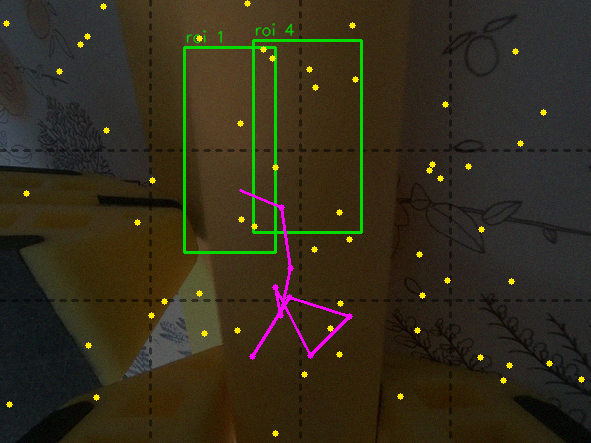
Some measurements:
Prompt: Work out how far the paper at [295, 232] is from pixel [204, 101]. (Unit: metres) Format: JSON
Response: {"answer_m": 0.022}

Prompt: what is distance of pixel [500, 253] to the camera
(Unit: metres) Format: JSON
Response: {"answer_m": 0.062}

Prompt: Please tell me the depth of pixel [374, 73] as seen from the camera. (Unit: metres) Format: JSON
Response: {"answer_m": 0.046}

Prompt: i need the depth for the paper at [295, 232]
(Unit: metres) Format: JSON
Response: {"answer_m": 0.052}

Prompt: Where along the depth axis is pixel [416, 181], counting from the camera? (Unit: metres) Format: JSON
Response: {"answer_m": 0.066}

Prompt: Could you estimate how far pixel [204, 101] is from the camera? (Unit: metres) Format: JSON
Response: {"answer_m": 0.048}

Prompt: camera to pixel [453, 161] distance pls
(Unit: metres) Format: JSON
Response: {"answer_m": 0.061}

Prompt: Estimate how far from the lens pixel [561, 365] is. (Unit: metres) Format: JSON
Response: {"answer_m": 0.063}

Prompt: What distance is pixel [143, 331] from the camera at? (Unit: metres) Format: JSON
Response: {"answer_m": 0.080}

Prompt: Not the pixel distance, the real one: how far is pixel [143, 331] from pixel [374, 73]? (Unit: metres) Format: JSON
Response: {"answer_m": 0.071}

